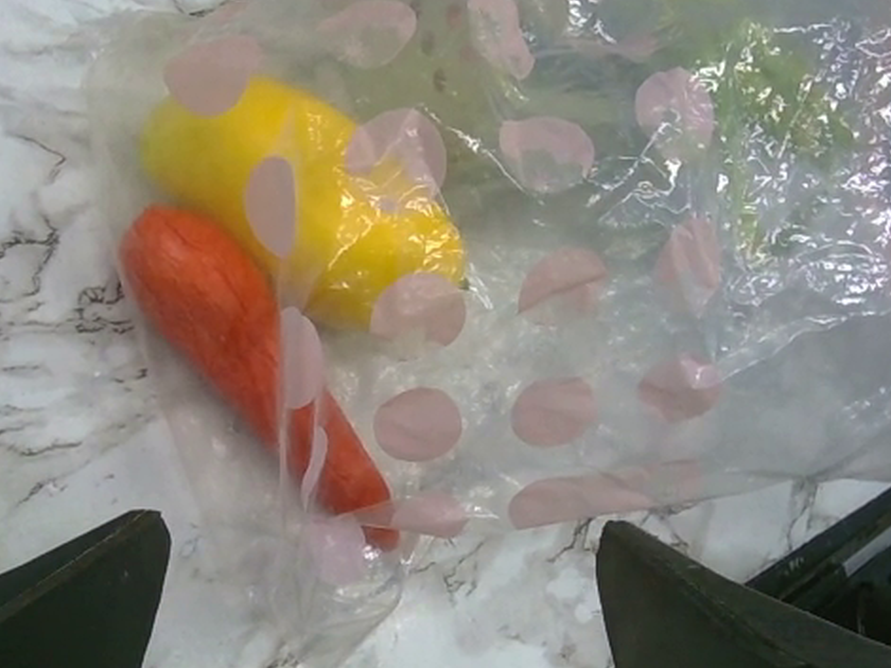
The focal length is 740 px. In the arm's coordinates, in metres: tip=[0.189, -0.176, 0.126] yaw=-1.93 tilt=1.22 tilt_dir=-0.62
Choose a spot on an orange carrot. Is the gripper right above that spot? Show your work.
Orange carrot: at (197, 284)
Going straight down, the gripper lands at: (179, 579)
Error right in the image ≈ -0.015 m, after correcting for the viewing angle (in raw pixels, the point is right of the landing spot)
Error up in the image ≈ 0.084 m
Image right, in the arm's axes = (cos(yaw), sin(yaw)) = (cos(-1.93), sin(-1.93)) = (-0.352, -0.936)
Image up, in the arm's axes = (-sin(yaw), cos(yaw)) = (0.936, -0.352)
Move = error right × image right + error up × image up = -0.015 × (-0.352, -0.936) + 0.084 × (0.936, -0.352) = (0.084, -0.016) m
New position = tip + move = (0.189, -0.176) + (0.084, -0.016) = (0.273, -0.192) m
Distance to move = √(0.084² + (-0.016)²) = 0.086 m
Lined up (within 0.02 m)? 0.086 ≥ 0.02, so no
